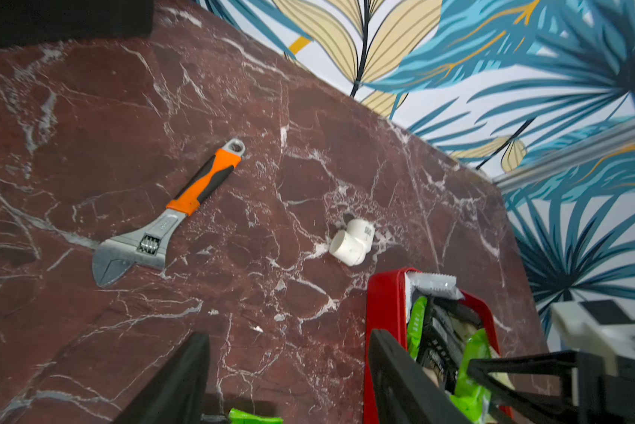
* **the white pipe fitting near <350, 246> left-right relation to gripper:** Right.
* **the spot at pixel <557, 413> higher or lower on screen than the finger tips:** Lower.
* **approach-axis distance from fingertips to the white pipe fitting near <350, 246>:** 7.7 inches.
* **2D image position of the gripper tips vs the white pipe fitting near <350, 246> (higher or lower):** Lower.
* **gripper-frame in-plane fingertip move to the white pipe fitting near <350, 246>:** 3.1 inches right, 4.2 inches down.
